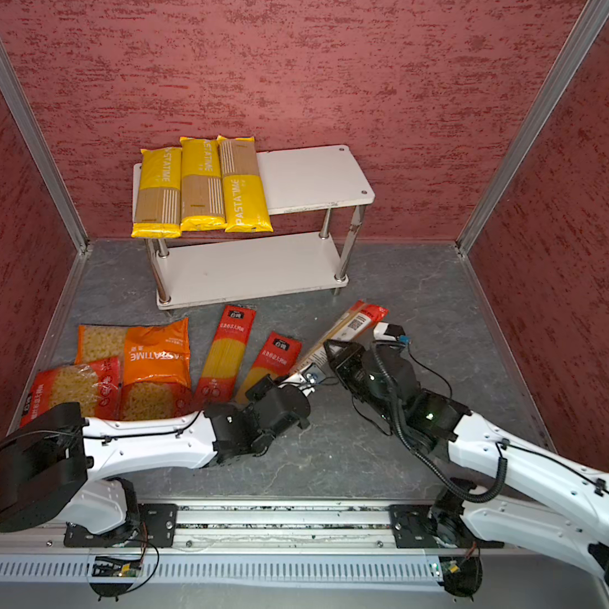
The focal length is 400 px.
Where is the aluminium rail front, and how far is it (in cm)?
(314, 529), 76.7 cm
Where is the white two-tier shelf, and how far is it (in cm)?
(328, 178), 87.1 cm
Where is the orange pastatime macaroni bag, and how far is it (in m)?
(159, 348), 0.931 m
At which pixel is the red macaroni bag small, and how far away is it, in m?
(94, 386), 0.865 m
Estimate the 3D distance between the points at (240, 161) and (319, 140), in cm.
24.8
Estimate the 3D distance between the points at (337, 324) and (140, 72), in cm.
68.7
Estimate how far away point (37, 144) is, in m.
0.987
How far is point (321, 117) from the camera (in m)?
0.944
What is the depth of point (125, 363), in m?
0.917
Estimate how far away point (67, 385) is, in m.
0.887
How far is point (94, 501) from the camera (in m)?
0.556
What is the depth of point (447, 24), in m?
0.799
